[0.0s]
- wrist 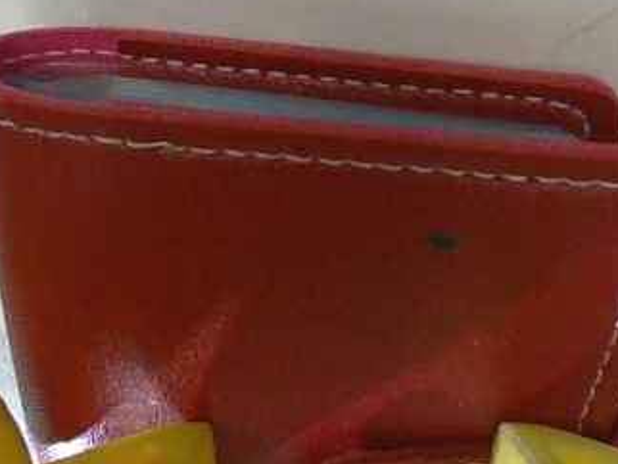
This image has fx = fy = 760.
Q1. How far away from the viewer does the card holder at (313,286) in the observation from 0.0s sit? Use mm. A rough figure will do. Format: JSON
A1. {"value_mm": 80}

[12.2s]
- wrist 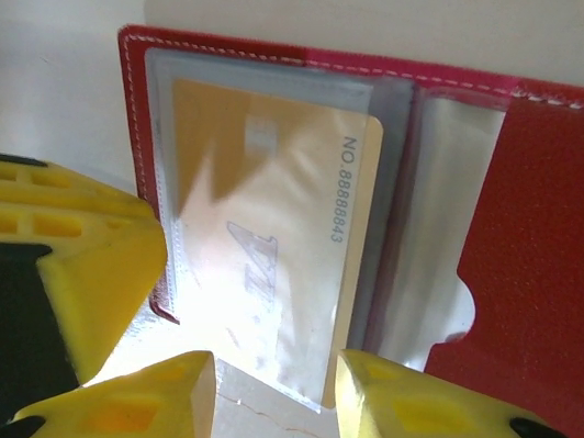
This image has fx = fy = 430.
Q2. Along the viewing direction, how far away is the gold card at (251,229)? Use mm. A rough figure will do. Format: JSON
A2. {"value_mm": 113}

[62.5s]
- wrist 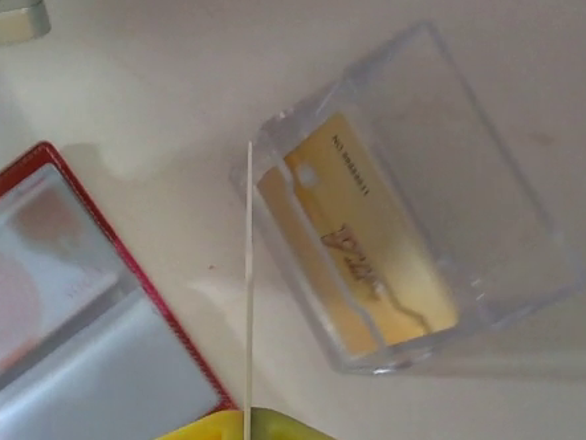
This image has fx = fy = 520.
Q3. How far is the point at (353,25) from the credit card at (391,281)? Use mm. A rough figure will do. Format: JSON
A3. {"value_mm": 124}

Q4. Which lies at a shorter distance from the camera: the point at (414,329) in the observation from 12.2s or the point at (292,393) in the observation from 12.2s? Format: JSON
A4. {"value": "point at (414,329) in the observation from 12.2s"}

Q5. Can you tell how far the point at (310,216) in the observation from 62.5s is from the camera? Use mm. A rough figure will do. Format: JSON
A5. {"value_mm": 216}

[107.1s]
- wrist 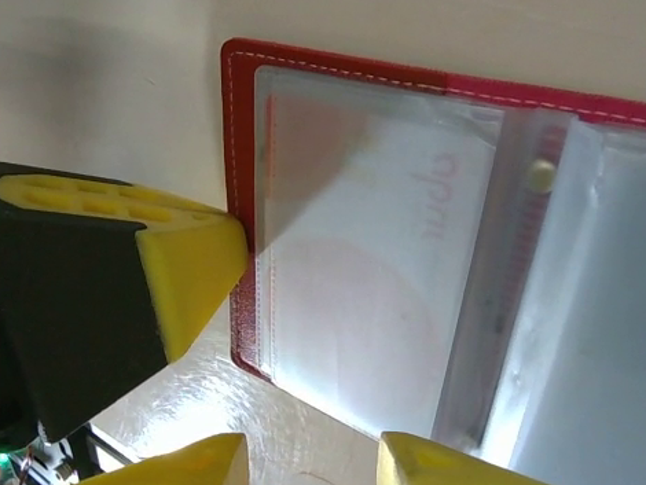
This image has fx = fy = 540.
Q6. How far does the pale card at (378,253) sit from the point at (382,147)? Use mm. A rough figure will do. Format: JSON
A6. {"value_mm": 25}

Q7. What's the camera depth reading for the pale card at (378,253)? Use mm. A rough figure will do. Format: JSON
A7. {"value_mm": 127}

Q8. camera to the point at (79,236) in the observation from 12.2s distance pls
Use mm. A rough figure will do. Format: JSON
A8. {"value_mm": 98}

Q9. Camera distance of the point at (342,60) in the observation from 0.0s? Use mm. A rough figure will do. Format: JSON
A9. {"value_mm": 81}

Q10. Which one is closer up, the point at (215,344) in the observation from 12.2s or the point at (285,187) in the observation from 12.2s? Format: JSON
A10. {"value": "point at (285,187) in the observation from 12.2s"}

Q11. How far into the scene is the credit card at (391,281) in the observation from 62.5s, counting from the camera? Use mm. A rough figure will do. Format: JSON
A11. {"value_mm": 197}

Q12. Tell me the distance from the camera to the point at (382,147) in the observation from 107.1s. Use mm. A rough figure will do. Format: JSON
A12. {"value_mm": 117}

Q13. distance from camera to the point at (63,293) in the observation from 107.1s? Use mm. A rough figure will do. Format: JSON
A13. {"value_mm": 112}

